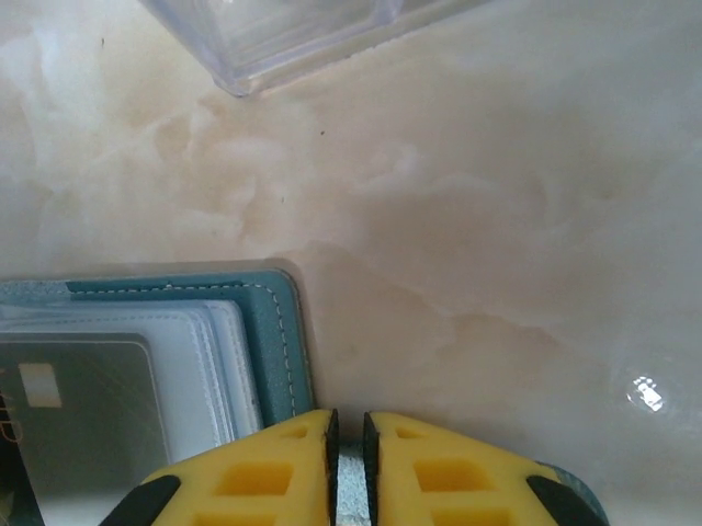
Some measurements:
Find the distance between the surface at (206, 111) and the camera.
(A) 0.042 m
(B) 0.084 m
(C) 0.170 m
B
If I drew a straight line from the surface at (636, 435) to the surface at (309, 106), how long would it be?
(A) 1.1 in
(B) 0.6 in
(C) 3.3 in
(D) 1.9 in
C
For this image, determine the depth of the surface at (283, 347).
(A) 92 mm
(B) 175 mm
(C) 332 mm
A
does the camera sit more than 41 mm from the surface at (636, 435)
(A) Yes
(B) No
A
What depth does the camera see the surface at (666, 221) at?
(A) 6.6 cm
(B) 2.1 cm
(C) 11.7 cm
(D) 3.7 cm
A
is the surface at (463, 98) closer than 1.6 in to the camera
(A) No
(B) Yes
A
